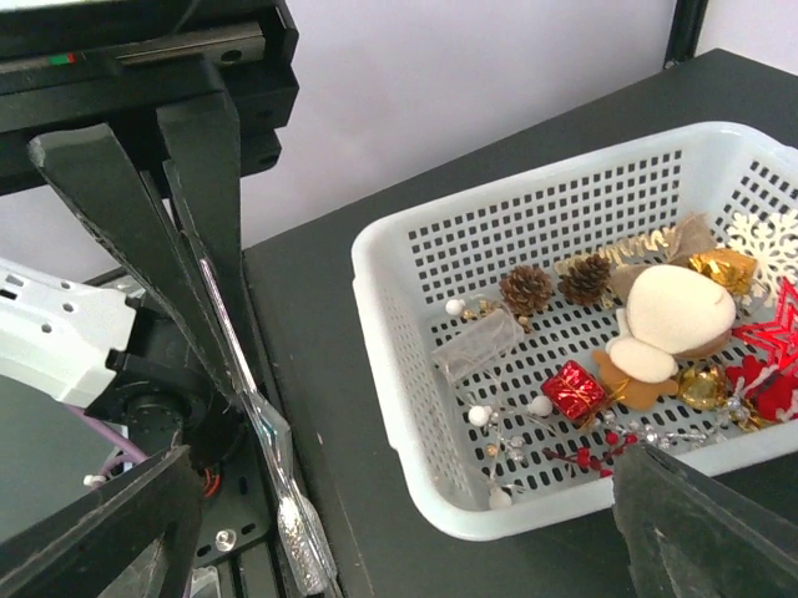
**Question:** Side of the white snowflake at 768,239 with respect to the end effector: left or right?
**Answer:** It's right for the white snowflake at 768,239.

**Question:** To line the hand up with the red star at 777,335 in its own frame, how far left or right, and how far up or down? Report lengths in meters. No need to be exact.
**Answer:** To line the gripper up with the red star at 777,335 in its own frame, it should move 0.28 meters right and 0.11 meters down.

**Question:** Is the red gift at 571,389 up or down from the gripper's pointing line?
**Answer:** In the end effector's frame, the vertical direction toward the red gift at 571,389 is down.

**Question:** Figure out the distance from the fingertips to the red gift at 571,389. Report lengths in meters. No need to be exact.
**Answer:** Around 0.28 meters, I'd say.

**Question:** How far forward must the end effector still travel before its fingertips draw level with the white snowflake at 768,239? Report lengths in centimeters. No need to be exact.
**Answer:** Around 29 centimeters forward.

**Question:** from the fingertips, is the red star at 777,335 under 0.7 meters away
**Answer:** yes

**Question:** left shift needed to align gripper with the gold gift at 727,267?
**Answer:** no

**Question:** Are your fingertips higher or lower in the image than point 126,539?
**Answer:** The fingertips are higher in the image.

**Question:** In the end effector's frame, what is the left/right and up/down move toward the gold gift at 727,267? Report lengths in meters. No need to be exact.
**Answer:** It's 0.25 meters right and 0.07 meters down in the gripper's frame.

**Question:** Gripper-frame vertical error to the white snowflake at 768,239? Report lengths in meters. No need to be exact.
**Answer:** You'd move 0.05 meters down.

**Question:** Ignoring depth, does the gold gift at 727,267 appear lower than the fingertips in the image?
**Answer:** No.

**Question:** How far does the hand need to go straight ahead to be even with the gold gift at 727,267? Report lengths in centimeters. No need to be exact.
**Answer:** 29 centimeters forward.

